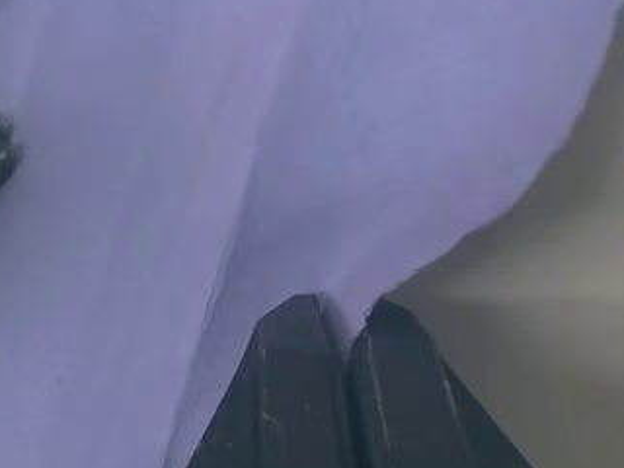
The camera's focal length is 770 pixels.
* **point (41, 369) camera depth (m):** 0.129
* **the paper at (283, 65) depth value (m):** 0.109
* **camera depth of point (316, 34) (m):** 0.107
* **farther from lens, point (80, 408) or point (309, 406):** point (80, 408)
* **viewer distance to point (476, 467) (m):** 0.065
